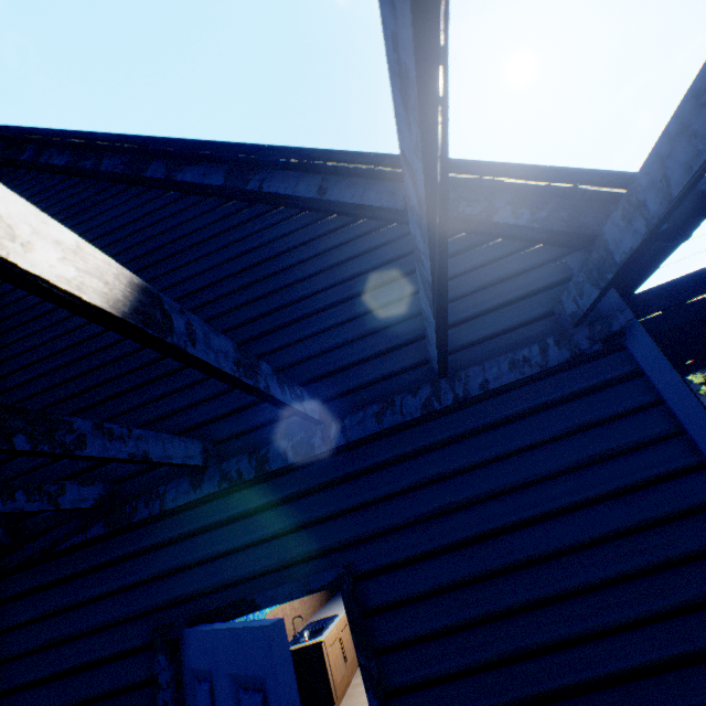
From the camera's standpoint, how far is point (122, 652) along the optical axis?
2.07 meters

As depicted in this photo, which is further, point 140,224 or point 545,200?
point 140,224

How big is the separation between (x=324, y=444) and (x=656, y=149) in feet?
6.37

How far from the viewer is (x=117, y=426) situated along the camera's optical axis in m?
1.69

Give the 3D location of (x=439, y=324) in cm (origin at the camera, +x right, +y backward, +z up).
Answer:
(35, -141, 11)

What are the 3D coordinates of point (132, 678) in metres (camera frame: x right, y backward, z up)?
(-1.25, -2.01, -1.85)

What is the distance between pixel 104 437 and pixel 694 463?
281 cm

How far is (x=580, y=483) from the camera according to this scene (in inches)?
71.4

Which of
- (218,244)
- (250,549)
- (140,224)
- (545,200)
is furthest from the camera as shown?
(140,224)

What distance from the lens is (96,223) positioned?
3541 millimetres

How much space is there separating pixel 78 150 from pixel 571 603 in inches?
198

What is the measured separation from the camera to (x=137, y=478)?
2443 millimetres

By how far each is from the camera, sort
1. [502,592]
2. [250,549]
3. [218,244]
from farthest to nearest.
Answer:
1. [218,244]
2. [250,549]
3. [502,592]

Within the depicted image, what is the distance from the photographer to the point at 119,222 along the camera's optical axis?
3.46 meters

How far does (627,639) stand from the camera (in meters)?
1.57

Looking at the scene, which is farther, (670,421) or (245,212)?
(245,212)

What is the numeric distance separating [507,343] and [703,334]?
3.94 meters

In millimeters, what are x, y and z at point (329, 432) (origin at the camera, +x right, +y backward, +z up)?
(-146, -2168, -491)

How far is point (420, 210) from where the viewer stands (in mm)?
863

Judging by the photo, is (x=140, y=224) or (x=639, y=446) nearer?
(x=639, y=446)

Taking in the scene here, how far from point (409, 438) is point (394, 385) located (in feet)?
1.11

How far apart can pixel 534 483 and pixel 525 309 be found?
102 centimetres

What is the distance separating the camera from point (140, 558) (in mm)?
2240
